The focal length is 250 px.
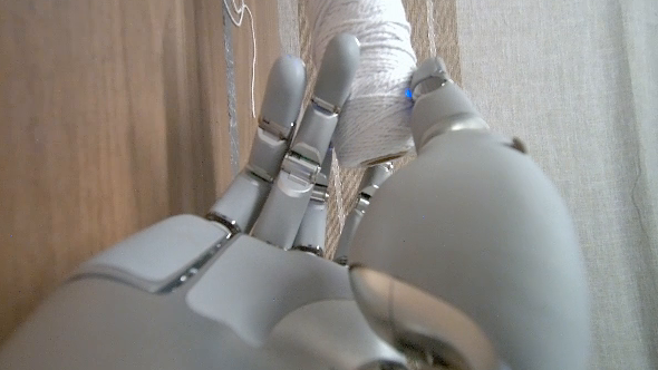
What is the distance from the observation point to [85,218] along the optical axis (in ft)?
0.284

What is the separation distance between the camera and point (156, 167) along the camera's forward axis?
127 mm

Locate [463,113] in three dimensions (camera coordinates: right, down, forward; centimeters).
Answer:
(4.5, -2.2, 8.5)

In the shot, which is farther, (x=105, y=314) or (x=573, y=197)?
(x=573, y=197)

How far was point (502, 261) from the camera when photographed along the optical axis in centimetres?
4.6

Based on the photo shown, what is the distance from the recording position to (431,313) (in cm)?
4.8

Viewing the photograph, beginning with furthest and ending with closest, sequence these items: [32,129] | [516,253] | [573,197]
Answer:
1. [573,197]
2. [32,129]
3. [516,253]

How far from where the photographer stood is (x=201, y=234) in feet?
0.237

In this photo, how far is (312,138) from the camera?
10.5 centimetres

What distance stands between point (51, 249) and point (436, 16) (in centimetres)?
60.8

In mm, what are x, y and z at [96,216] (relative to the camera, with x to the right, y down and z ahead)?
(-88, 11, 91)

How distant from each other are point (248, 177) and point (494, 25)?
600 millimetres

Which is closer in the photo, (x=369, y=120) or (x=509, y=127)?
(x=369, y=120)

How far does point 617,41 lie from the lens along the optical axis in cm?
49.2

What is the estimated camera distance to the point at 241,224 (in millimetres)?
95

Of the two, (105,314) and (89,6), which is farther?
(89,6)

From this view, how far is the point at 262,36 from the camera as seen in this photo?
0.399 metres

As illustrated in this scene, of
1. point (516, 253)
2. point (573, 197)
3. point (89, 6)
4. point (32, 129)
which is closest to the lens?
point (516, 253)

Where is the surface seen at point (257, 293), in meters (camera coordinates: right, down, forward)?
(-0.018, 0.025, 0.061)

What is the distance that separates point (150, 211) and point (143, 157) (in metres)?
0.024

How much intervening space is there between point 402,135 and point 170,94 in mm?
134

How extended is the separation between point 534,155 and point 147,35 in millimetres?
602
